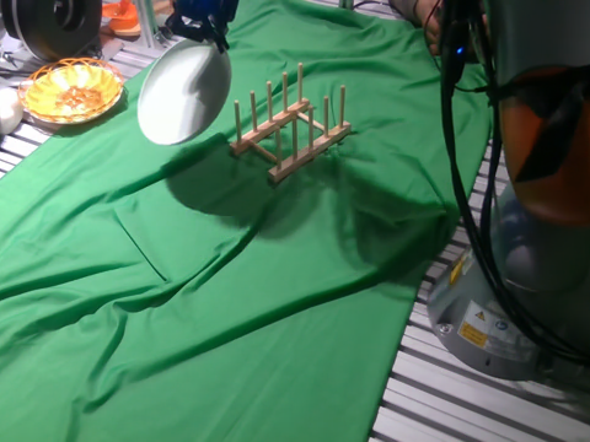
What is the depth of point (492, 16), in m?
0.51
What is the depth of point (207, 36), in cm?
87.0
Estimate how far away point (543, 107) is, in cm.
48.8
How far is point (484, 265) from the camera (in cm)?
69.4
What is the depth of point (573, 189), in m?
0.50
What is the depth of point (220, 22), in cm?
86.6
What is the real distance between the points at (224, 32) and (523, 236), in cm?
52.8
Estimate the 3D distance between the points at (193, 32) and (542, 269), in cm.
58.1
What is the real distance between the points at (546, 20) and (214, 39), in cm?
53.0
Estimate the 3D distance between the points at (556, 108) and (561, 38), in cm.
5.7
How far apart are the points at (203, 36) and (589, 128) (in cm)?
57.8
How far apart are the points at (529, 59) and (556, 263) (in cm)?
27.0
